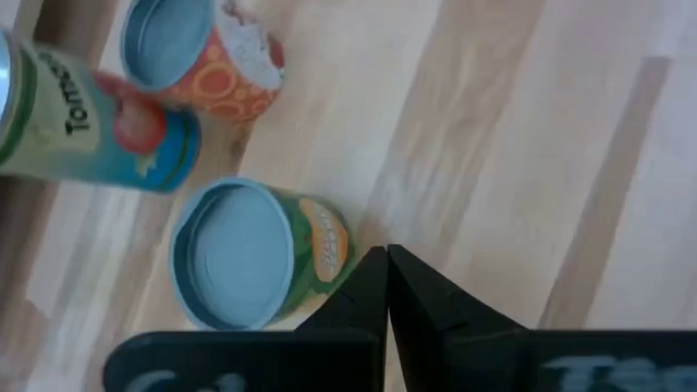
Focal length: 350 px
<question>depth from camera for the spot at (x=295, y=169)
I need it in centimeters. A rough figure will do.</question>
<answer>21 centimeters</answer>
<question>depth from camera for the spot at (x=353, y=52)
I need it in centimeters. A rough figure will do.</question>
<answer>20 centimeters</answer>
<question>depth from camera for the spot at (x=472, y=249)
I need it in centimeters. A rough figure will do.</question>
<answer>16 centimeters</answer>
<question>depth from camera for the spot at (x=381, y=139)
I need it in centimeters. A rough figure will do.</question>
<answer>19 centimeters</answer>
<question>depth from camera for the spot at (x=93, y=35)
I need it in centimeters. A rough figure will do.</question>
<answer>30 centimeters</answer>
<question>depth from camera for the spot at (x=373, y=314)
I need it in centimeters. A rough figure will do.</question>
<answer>6 centimeters</answer>
